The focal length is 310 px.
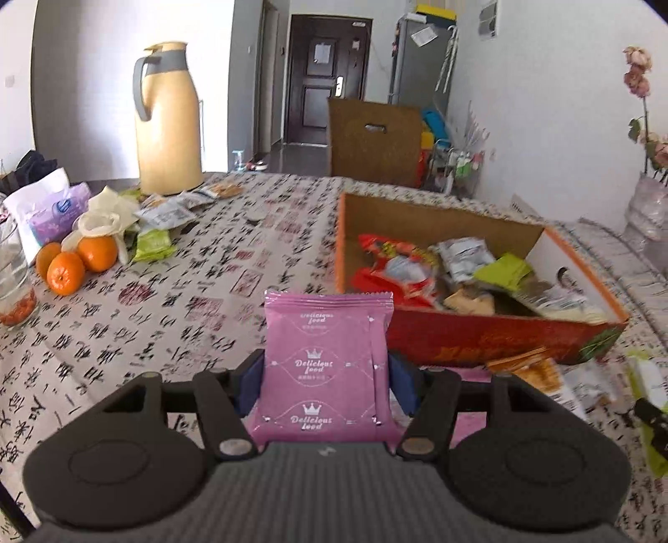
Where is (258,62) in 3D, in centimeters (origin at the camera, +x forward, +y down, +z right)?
(279.3, -240.1, -77.8)

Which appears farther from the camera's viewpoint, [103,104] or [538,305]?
[103,104]

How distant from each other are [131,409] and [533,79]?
1897 millimetres

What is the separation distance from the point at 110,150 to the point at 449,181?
3.233 meters

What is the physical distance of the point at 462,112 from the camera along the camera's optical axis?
7.174ft

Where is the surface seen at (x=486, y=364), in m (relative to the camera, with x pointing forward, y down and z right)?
(0.242, 0.074, 0.138)

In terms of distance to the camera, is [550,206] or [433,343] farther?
[550,206]

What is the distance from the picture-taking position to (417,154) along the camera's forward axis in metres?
1.163

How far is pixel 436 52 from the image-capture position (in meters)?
2.244

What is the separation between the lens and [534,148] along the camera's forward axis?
3.990 ft

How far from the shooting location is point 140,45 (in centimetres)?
187.2

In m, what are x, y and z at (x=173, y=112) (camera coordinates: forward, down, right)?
(0.470, -0.311, -0.288)

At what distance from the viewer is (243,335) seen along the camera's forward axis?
0.275m

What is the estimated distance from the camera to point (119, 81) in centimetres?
205.8

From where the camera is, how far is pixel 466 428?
0.575 ft

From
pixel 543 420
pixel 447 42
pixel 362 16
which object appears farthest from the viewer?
pixel 362 16

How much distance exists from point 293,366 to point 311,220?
0.382 m

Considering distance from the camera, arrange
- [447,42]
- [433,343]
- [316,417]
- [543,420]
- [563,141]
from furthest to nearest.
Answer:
[447,42]
[563,141]
[433,343]
[316,417]
[543,420]

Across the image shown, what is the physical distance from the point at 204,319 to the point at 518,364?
0.288 m

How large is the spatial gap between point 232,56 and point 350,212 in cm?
264.7

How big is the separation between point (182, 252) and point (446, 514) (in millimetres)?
410

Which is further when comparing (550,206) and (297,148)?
(297,148)

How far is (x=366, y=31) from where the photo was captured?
11.249ft
